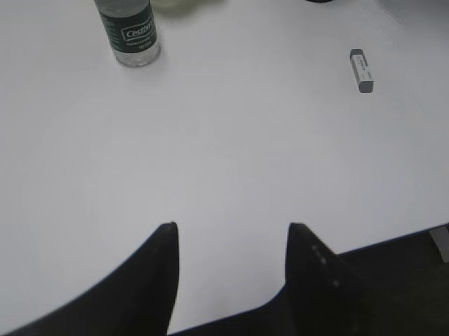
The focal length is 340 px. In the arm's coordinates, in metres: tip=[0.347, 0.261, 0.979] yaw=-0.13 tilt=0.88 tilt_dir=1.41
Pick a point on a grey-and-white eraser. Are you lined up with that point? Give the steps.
Grey-and-white eraser: at (360, 68)
Going straight down, the gripper lands at: (218, 309)
Offset right in the picture ≈ 0.174 m
Offset up in the picture ≈ 0.279 m
Picture right, in the arm's axes = (cos(yaw), sin(yaw)) = (cos(-0.13), sin(-0.13)) = (0.992, -0.130)
Picture up, in the arm's axes = (-sin(yaw), cos(yaw)) = (0.130, 0.992)
Move = offset right × picture right + offset up × picture up = 0.174 × (0.992, -0.130) + 0.279 × (0.130, 0.992) = (0.209, 0.254) m
Target = tip + move = (0.347, 0.261) + (0.209, 0.254) = (0.556, 0.515) m
Length of the move = √(0.209² + 0.254²) = 0.329 m
Lined up (within 0.02 m)? 0.329 ≥ 0.02, so no
